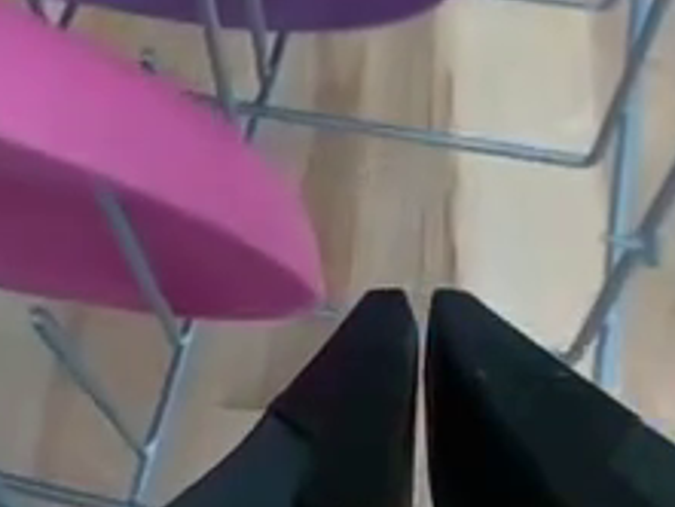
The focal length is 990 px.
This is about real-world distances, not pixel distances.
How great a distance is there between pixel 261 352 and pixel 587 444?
258 mm

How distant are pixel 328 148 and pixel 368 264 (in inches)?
1.93

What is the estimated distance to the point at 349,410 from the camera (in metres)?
0.076

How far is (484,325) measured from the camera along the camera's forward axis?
0.313ft

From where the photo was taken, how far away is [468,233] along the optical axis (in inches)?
13.45

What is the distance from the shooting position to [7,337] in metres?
0.330

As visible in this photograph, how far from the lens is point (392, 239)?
342mm

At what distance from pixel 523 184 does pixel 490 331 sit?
0.263 metres

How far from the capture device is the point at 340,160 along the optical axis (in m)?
0.357

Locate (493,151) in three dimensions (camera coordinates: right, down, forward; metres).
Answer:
(0.055, -0.037, 0.353)

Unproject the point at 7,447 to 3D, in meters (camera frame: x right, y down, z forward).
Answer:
(-0.104, 0.061, 0.313)

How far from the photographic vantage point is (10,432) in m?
0.315

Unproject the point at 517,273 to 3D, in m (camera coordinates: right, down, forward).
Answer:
(0.060, 0.006, 0.335)

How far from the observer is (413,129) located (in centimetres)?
35.3

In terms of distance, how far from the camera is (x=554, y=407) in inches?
3.06
